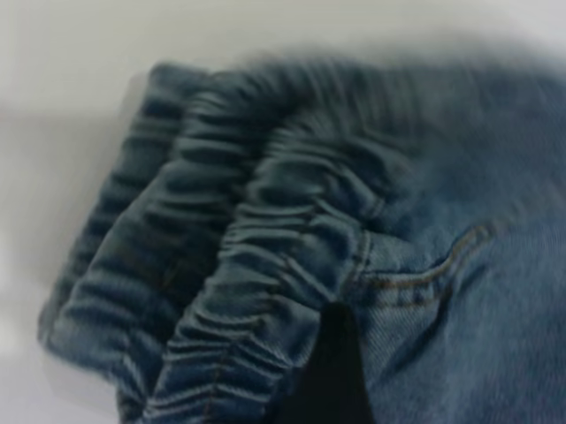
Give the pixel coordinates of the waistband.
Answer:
[266, 239]

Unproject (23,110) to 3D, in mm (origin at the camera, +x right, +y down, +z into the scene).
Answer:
(-120, -49, 246)

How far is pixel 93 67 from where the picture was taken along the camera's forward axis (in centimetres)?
25.5

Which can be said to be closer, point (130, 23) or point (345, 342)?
point (345, 342)

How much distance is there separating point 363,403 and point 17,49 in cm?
23.6

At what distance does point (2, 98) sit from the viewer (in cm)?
24.4

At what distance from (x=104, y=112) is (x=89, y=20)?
4.4 cm

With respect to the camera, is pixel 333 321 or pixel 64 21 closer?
pixel 333 321

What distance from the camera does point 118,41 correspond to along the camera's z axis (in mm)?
259

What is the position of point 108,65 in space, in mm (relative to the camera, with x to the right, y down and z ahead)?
(-85, -72, 257)

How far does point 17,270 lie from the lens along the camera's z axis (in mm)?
241

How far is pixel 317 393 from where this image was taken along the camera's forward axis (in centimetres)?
8.9

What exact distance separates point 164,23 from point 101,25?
2.9 cm

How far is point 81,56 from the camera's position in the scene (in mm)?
255

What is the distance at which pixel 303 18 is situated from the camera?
0.858 ft

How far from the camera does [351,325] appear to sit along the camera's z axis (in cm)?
11.4

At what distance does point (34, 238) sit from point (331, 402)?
0.200 m
